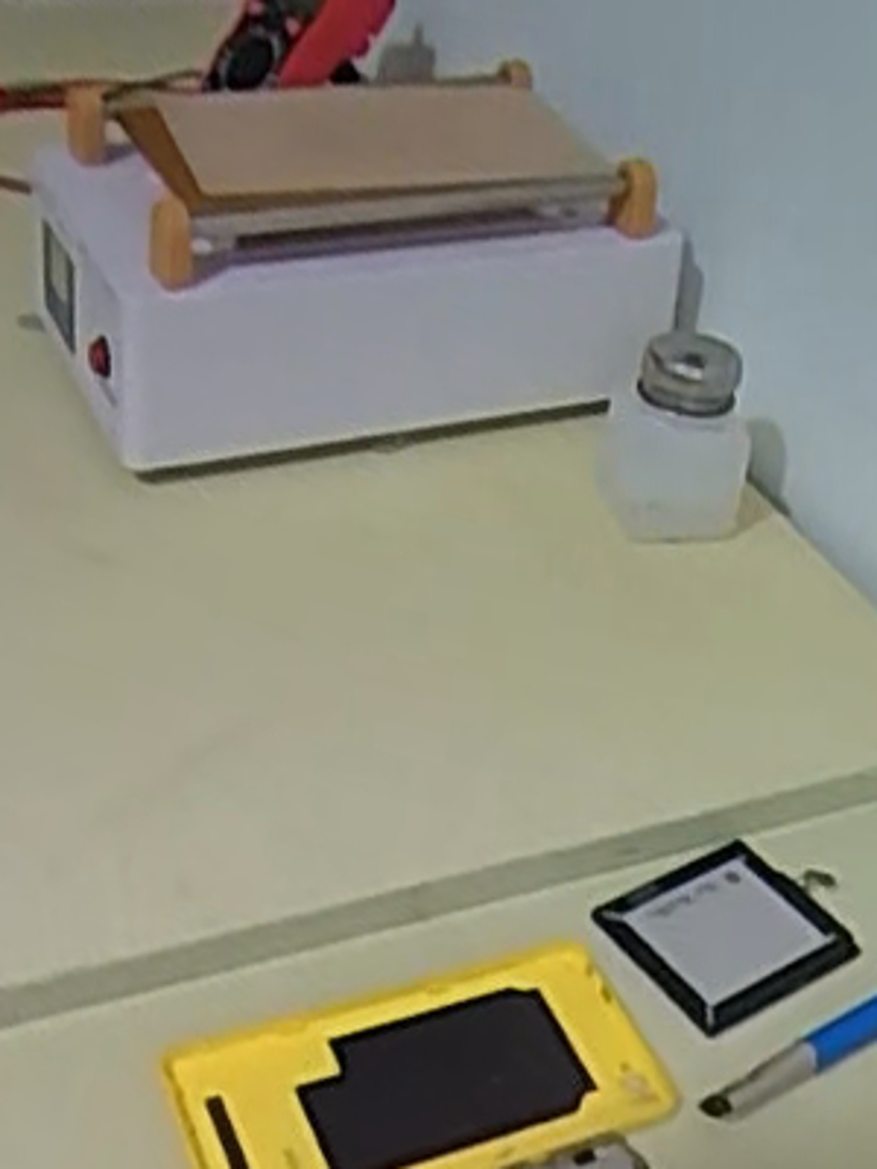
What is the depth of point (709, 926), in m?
0.59
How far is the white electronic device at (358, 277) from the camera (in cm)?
88.7
